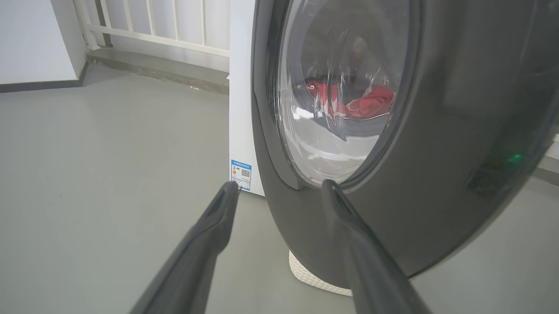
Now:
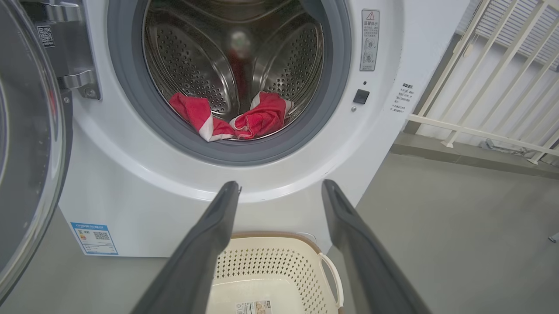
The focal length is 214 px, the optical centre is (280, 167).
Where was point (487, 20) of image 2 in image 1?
out of view
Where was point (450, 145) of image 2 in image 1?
out of view
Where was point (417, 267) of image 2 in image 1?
[508, 279]
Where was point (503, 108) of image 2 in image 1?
out of view
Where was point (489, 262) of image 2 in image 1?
out of view
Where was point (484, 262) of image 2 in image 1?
out of view
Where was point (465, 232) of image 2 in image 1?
out of view
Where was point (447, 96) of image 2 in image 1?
out of view
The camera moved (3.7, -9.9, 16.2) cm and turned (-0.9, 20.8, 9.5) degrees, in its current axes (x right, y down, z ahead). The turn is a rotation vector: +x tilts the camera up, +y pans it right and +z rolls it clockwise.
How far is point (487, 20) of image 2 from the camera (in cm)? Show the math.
In image 1: out of view, so can't triangulate
Depth by eye ≈ 110.2 cm
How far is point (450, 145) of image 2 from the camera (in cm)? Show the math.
In image 1: out of view, so can't triangulate
Depth by eye ≈ 155.6 cm
